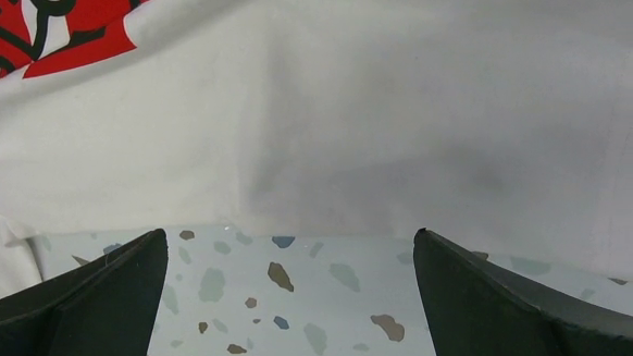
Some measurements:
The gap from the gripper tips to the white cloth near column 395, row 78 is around 8 centimetres.
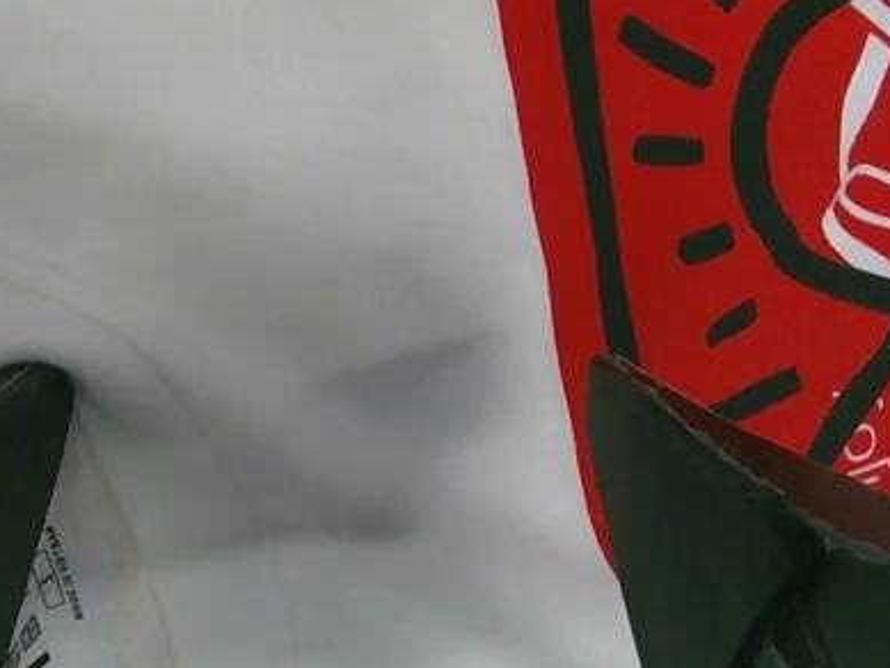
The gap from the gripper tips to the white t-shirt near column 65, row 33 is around 7 centimetres.
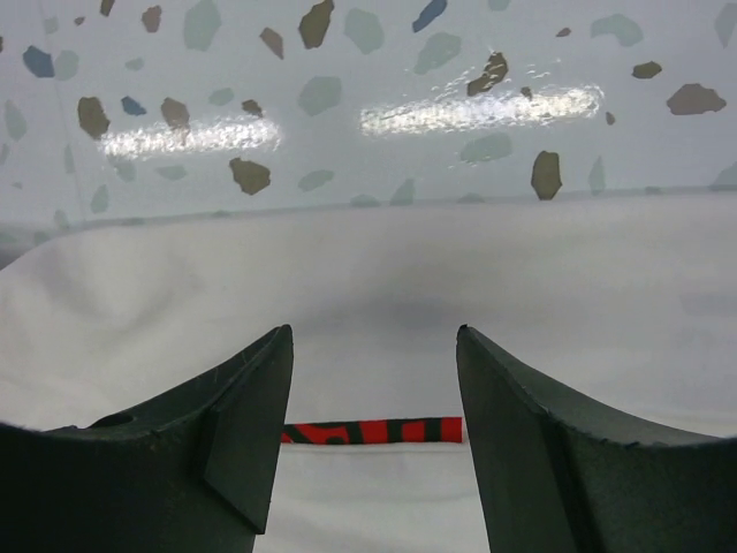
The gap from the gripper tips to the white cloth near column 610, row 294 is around 11 centimetres.
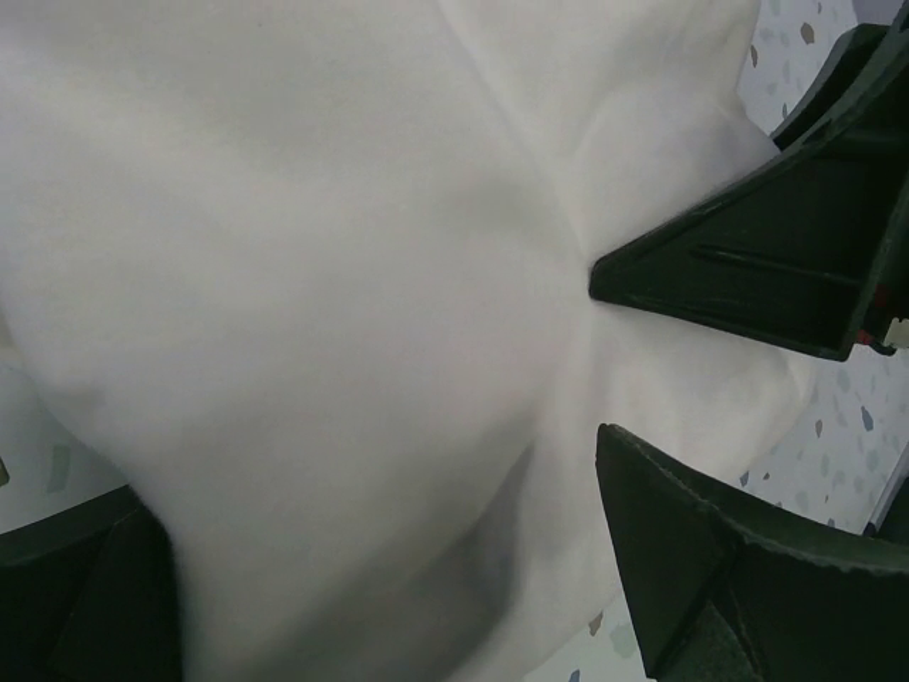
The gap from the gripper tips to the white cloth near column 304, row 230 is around 6 centimetres.
